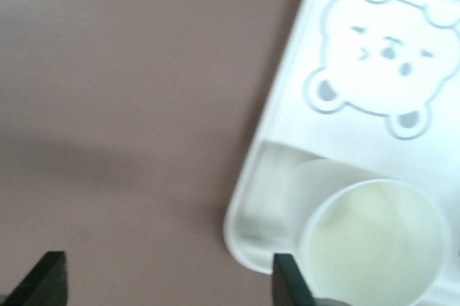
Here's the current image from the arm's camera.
If this photo were flipped left to right, which half would the cup appear in, left or right?
left
If you had to nudge the cup out of the gripper's reach, which direction, right or left, in the camera frame would you nudge it?
right
Which half of the photo could you skip when looking for the part of the tray at 398,81, left or right?
left
